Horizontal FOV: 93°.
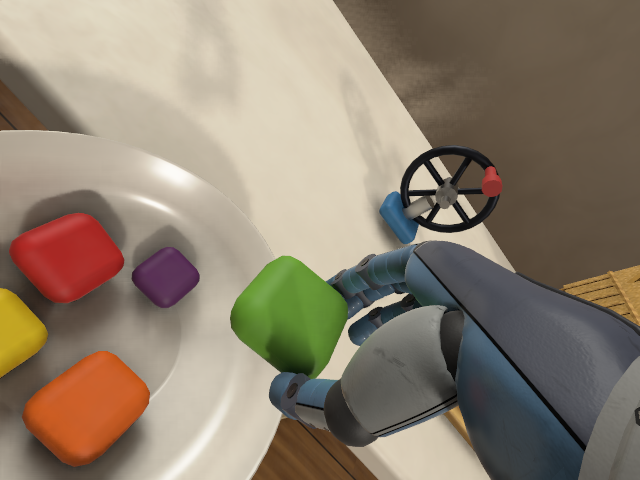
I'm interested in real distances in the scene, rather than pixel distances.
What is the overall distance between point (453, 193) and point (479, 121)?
5.538 feet

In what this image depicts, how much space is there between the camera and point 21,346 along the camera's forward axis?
17.0cm

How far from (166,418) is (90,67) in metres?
0.337

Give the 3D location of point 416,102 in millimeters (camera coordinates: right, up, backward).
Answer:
(621, 885, -1967)

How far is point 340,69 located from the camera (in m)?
0.806

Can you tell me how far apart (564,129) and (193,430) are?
225.8 centimetres

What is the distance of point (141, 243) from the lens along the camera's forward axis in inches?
10.15

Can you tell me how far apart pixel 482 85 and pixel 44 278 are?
2160 mm

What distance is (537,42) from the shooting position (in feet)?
5.257

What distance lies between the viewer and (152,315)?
24.8 cm

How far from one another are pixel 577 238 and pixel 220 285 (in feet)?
8.099

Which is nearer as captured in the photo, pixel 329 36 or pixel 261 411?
pixel 261 411

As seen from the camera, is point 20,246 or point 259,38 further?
point 259,38

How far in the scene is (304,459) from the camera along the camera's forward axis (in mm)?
1116

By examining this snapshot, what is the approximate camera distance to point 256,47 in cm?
55.2

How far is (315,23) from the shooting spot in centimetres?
81.9

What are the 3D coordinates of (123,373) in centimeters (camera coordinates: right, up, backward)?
(-12.5, -8.5, -19.4)

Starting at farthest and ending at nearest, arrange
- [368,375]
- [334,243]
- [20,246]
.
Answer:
1. [334,243]
2. [20,246]
3. [368,375]

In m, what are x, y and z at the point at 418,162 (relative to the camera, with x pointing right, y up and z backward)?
(0.171, 0.135, -0.532)

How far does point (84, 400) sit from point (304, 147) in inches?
17.48

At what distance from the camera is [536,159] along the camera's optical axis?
73.49 inches

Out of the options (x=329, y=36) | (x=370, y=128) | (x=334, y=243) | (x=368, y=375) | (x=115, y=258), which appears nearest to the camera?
(x=368, y=375)

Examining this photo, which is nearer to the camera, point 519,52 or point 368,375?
point 368,375
